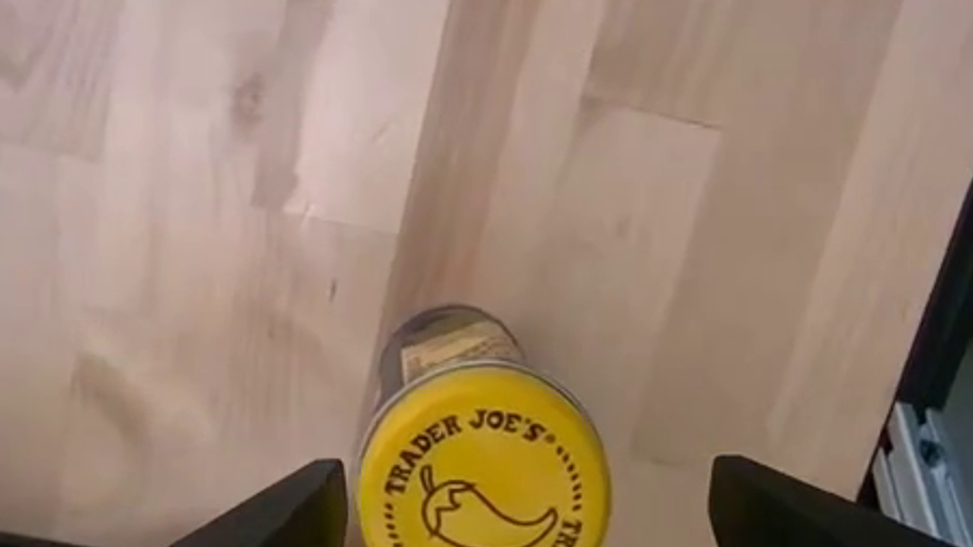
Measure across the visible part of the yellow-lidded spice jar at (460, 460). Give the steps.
Actual size ≈ 4.8 cm
Opposite edges: (361, 441), (611, 490)
Size in pixels = √((611 − 361)² + (490 − 441)²) = 255 px
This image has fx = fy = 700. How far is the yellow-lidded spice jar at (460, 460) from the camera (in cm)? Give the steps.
Distance = focal length × actual size ÷ size in pixels = 700 × 4.8 ÷ 255 = 13.2 cm
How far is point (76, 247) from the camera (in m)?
0.218
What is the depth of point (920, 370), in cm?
24.7
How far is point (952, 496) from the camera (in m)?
0.233
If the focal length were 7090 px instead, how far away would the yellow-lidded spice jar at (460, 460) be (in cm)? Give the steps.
Distance = focal length × actual size ÷ size in pixels = 7090 × 4.8 ÷ 255 = 133.5 cm
